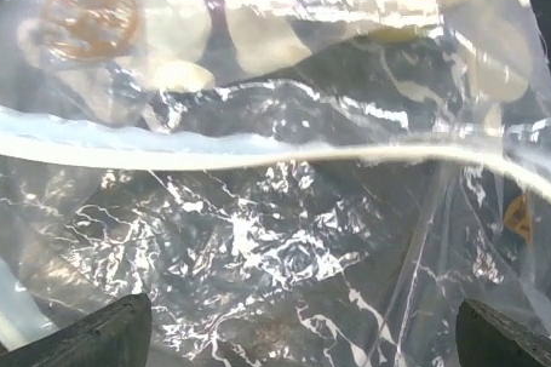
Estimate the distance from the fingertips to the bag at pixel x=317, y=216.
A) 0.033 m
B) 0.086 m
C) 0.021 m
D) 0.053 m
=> B
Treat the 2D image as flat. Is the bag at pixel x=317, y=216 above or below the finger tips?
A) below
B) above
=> B
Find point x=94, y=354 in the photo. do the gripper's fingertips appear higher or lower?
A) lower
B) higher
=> B
